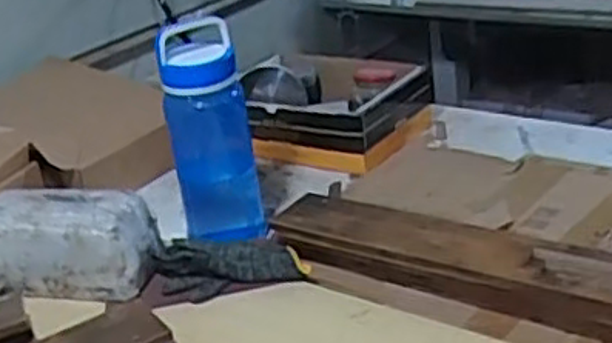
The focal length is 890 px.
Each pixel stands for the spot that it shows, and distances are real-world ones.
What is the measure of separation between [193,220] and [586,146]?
0.56 meters

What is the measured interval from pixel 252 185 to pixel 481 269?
33.3 cm

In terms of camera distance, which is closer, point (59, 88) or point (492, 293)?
point (492, 293)

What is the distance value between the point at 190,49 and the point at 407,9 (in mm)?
1145

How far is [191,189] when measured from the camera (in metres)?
1.10

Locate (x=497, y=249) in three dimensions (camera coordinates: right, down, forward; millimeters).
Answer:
(198, 82, 944)

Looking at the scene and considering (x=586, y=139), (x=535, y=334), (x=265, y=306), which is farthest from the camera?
(x=586, y=139)

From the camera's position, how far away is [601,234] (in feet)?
3.42

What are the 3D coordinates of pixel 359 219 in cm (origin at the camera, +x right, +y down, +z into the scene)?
(6.2, 5.5, 103.9)

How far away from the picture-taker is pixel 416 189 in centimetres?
117.4

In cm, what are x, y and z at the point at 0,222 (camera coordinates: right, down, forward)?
(-36.0, 6.0, 102.4)

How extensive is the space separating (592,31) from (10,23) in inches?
45.00

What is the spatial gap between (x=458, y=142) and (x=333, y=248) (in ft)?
1.34

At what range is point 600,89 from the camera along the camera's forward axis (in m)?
2.24

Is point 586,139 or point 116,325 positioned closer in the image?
point 116,325

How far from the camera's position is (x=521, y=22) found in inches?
74.65

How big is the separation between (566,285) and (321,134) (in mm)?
487

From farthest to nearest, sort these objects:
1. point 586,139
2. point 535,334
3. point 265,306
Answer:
point 586,139 → point 265,306 → point 535,334

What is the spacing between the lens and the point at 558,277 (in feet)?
2.97

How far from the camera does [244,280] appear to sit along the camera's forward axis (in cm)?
101.0

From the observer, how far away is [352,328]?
909 millimetres

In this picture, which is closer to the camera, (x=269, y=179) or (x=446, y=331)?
(x=446, y=331)

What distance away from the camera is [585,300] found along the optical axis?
853 millimetres
